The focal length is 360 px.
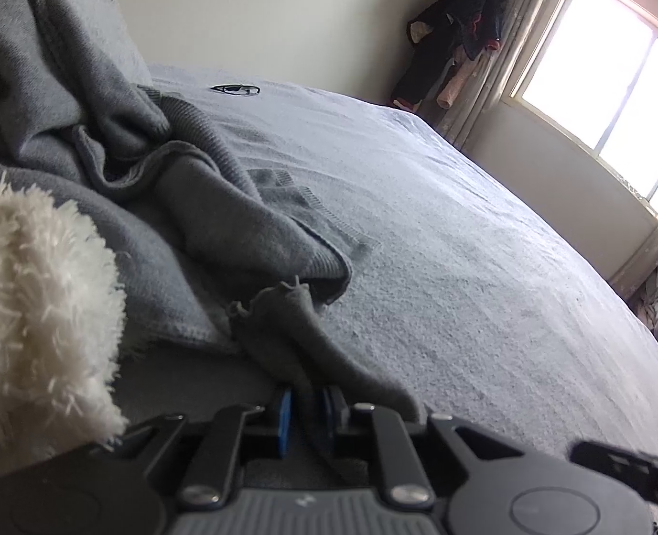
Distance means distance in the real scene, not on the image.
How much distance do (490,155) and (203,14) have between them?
1.960 metres

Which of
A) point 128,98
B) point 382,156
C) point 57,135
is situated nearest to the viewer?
point 57,135

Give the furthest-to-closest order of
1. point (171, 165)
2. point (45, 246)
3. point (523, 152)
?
point (523, 152) → point (171, 165) → point (45, 246)

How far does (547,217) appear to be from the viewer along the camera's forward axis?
2.070 meters

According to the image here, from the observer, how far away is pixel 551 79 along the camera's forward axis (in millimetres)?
1885

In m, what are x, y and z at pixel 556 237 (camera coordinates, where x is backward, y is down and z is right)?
(-1.122, -0.133, 0.841)

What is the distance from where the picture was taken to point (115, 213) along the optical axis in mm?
123

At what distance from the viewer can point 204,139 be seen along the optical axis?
20.9 cm

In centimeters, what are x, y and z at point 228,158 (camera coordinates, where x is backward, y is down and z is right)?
(-21.2, -7.0, -6.2)

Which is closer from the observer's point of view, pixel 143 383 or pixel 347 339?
pixel 143 383

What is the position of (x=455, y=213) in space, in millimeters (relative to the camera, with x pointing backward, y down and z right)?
(-587, -96, 219)

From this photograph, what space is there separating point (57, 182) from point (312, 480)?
0.163 metres

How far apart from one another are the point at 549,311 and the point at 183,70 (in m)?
0.785

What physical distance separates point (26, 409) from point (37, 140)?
13.0cm

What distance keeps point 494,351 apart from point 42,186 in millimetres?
337

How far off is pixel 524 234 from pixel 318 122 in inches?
21.67

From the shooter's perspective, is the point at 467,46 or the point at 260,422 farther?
the point at 467,46

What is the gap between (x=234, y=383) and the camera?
0.156m

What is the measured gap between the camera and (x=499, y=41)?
5.741 feet

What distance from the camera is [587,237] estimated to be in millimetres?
1917

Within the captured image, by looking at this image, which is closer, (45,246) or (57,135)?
(45,246)

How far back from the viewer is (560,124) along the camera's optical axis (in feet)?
6.261

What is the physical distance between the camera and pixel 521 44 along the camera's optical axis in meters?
1.762
